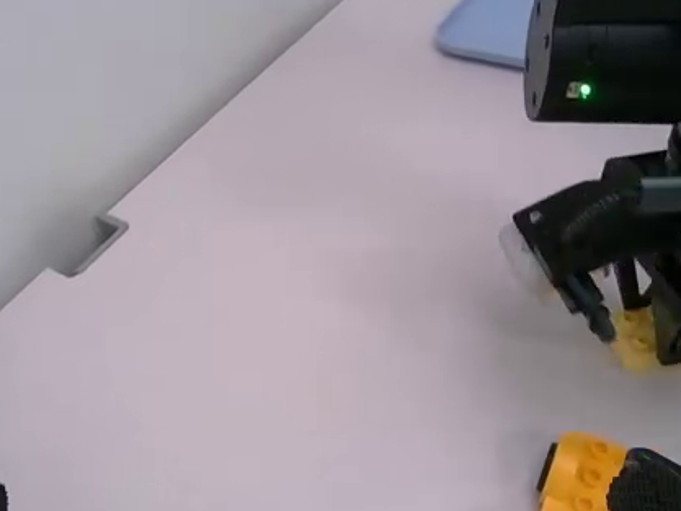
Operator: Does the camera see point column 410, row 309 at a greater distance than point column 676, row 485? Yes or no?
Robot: yes
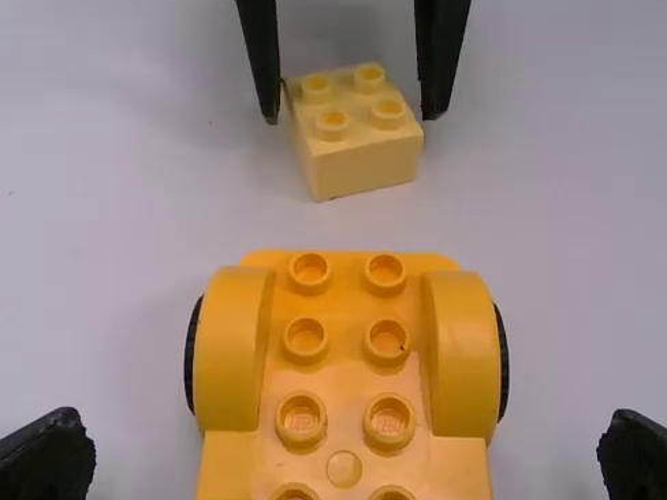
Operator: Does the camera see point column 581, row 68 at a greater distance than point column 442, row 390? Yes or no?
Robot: yes
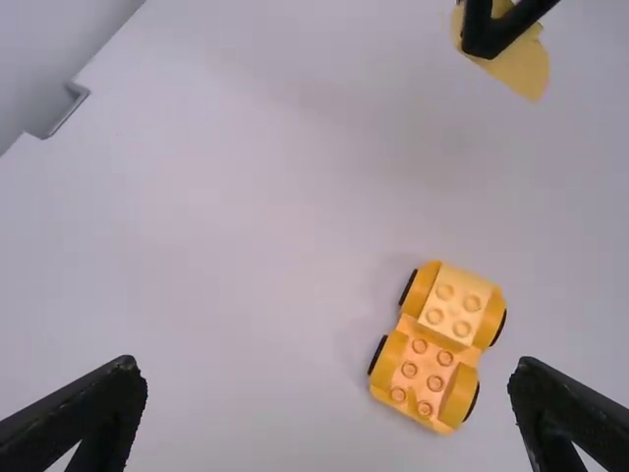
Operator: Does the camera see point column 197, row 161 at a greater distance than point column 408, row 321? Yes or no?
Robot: yes
